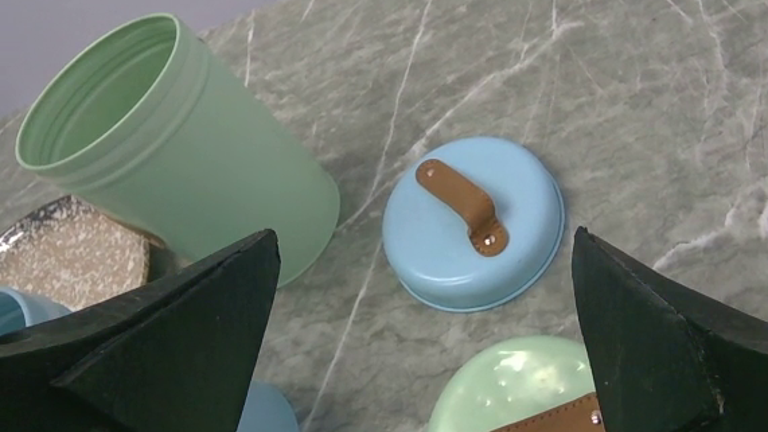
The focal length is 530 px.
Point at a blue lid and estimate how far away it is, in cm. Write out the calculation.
Position in the image: (444, 268)
Opposite edges: (401, 280), (545, 168)
Size in pixels = √((545 - 401)² + (280 - 168)²) = 182 px
Actual size ≈ 10.4 cm
Distance from the camera = focal length · actual size / size in pixels = 530 · 10.4 / 182 = 30.3 cm
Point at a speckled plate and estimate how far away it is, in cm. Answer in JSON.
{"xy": [67, 255], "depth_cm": 45.9}
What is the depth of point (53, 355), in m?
0.065
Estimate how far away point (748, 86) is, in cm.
30.3
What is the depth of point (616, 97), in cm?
33.5
